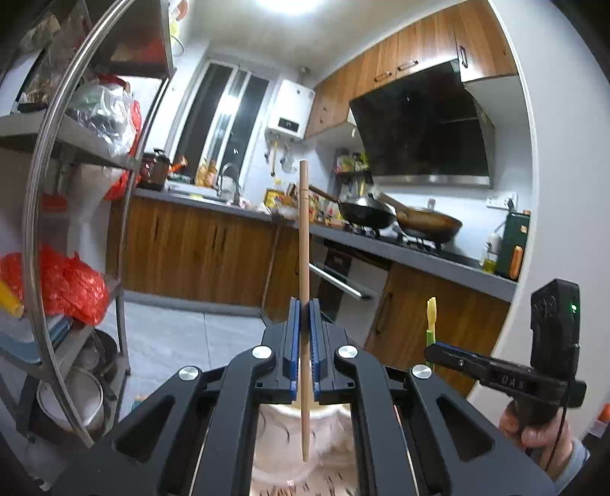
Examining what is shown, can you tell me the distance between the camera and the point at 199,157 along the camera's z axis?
1.92 m

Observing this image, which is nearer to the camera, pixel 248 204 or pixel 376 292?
pixel 376 292

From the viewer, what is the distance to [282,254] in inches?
60.32

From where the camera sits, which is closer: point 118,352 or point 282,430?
point 282,430

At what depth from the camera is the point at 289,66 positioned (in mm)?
1896

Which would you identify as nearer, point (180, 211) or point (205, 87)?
point (180, 211)

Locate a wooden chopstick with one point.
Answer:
(303, 237)

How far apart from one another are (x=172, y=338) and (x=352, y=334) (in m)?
1.01

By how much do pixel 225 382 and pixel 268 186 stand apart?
215.0 cm

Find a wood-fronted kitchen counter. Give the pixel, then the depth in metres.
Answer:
(400, 252), 0.650 metres

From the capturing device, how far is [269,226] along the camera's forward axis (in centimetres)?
163.5

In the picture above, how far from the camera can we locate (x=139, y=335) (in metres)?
1.04

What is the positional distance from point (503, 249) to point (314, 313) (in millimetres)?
899

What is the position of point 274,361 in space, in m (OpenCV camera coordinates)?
(-0.010, 0.040, 0.078)

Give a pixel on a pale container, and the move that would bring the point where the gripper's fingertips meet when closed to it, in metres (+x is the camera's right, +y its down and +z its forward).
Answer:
[280, 442], offset (-0.019, 0.132, 0.023)

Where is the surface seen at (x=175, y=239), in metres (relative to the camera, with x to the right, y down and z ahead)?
(-0.826, -0.070, 1.380)

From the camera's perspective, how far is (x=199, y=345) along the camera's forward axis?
118.5cm

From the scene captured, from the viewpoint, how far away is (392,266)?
710 mm

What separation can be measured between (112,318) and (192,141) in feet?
5.40

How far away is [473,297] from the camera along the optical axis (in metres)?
0.44
